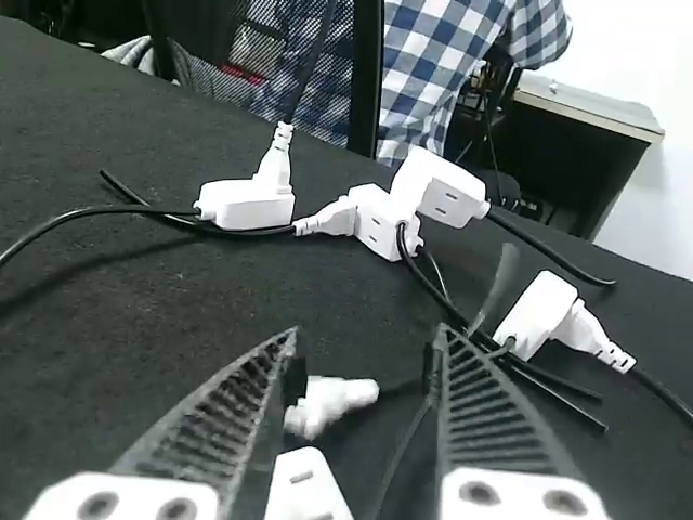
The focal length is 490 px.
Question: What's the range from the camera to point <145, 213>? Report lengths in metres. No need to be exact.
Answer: 0.24 m or so.

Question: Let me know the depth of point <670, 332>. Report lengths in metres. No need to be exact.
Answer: I'd estimate 0.28 m.

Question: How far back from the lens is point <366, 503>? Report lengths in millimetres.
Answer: Point <366, 503> sits about 152 mm away.

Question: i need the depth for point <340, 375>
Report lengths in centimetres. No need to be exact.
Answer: Around 19 cm.

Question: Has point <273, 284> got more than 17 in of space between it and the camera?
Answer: No.

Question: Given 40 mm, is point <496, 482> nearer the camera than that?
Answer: No.

